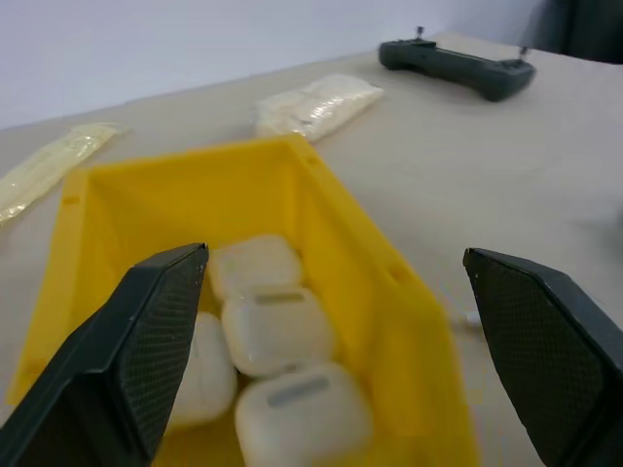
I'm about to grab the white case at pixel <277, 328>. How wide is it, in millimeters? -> Around 46 millimeters
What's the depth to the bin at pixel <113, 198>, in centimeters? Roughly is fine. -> Around 20 centimeters
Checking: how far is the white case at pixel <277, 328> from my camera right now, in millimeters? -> Around 174 millimeters
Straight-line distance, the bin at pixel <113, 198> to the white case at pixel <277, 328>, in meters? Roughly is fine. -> Around 0.11 meters
